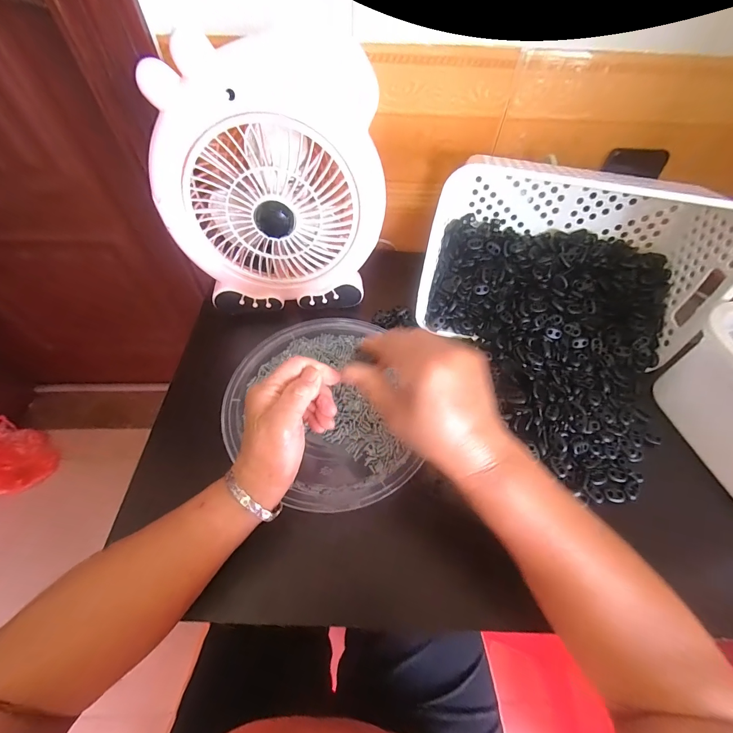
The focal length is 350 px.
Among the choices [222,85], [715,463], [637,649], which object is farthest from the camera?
[715,463]

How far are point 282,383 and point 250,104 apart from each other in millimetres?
261

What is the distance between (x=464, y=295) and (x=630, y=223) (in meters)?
0.222

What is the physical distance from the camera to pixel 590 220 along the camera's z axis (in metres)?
0.446

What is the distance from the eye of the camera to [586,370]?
43.0cm

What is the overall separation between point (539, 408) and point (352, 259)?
0.295 metres

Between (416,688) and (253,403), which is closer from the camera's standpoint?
(253,403)

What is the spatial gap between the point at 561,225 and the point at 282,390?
420 mm

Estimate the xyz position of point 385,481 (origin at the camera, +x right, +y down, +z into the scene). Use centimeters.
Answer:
(1.9, 11.7, 35.2)

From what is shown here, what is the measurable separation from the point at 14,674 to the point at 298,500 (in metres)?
0.200

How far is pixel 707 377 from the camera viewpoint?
0.358 metres

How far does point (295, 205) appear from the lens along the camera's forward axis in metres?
0.384

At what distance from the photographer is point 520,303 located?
1.479 feet

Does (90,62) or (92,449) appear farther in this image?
(92,449)

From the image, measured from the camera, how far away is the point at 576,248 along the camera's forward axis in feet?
1.446

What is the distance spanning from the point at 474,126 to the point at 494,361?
11.81 inches

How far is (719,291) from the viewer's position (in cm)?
36.9

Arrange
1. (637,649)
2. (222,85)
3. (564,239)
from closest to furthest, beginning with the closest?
(637,649) → (222,85) → (564,239)

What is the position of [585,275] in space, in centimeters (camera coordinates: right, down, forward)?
(28.1, -11.8, 44.7)

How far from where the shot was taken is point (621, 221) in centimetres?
44.0

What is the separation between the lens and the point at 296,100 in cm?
32.6

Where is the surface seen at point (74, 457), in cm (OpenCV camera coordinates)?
(-106.1, 33.2, 126.0)

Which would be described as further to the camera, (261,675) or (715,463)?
(261,675)
